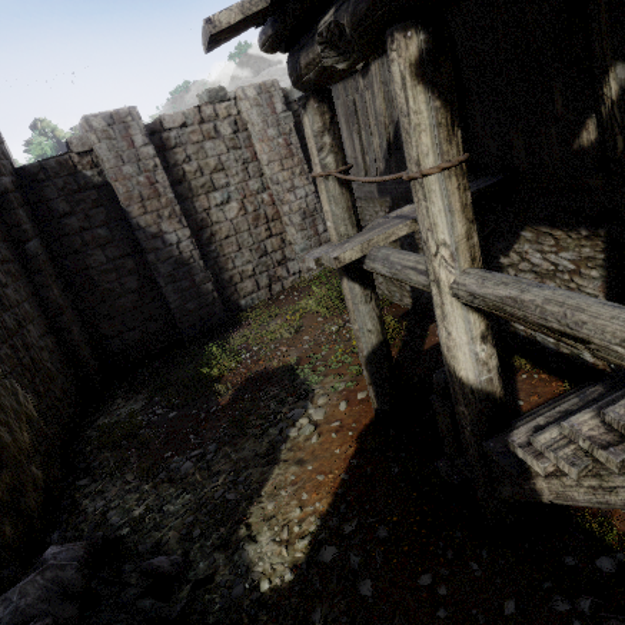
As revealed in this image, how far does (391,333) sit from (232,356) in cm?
414

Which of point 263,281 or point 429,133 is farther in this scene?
point 263,281

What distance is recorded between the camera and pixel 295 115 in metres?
14.2

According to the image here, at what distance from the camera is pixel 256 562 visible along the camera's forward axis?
207 inches

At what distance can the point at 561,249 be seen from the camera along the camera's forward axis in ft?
16.9

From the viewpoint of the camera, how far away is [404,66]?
9.68 feet

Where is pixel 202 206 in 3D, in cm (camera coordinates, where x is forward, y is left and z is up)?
(1320, 315, 313)

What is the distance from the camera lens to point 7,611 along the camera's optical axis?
4.82 metres

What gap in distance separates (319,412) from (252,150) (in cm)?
923

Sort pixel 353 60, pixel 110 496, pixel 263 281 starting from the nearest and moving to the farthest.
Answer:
pixel 353 60
pixel 110 496
pixel 263 281

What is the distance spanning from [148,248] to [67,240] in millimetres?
1850

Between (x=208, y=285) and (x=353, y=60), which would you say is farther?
(x=208, y=285)

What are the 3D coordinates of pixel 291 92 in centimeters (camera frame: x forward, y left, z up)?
(1392, 67, 707)

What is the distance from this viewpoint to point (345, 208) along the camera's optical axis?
17.7 feet

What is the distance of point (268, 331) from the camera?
11826 mm

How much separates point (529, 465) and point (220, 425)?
5.78m

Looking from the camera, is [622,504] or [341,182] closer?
[622,504]

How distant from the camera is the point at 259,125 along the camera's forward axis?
13.2 m

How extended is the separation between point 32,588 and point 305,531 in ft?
8.66

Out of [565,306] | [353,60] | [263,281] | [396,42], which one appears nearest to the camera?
[565,306]

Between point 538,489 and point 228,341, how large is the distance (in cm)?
946

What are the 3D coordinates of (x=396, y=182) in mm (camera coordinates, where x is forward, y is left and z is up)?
(7999, -1547, 2391)

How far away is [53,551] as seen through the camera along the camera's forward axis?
5717 mm
